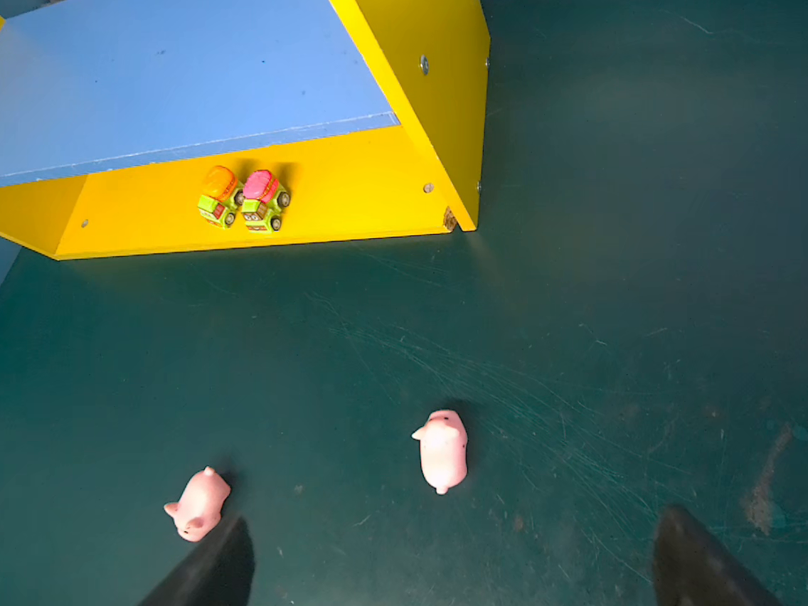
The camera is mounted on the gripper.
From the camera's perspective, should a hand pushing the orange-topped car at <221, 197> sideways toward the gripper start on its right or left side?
Left.
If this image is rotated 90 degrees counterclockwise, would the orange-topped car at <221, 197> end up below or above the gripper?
Below.
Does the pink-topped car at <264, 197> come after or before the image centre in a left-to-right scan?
Before.
